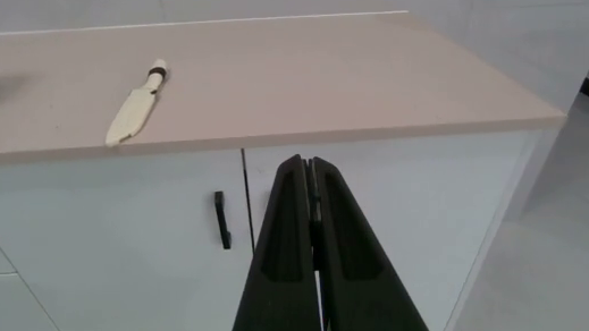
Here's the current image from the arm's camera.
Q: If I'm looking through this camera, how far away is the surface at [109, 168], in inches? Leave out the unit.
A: 20.1
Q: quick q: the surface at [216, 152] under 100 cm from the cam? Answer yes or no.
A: Yes.
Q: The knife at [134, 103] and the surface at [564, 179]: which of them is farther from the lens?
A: surface at [564, 179]
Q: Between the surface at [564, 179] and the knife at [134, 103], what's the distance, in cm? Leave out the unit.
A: 161.9
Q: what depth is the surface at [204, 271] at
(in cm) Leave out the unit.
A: 67.8
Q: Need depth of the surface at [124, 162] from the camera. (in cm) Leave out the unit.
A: 50.8
